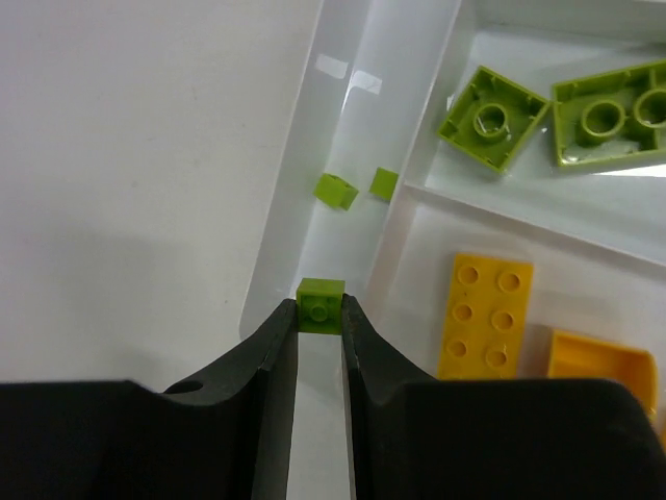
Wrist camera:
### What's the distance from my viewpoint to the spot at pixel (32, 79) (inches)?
13.7 inches.

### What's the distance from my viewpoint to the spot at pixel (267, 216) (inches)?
9.7 inches.

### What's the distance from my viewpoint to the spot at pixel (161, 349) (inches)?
11.7 inches.

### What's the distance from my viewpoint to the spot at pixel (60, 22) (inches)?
12.9 inches.

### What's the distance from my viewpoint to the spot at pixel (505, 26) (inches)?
6.9 inches.

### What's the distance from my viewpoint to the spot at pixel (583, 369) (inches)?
6.0 inches.

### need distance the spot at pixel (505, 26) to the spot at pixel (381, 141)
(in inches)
2.9 inches.

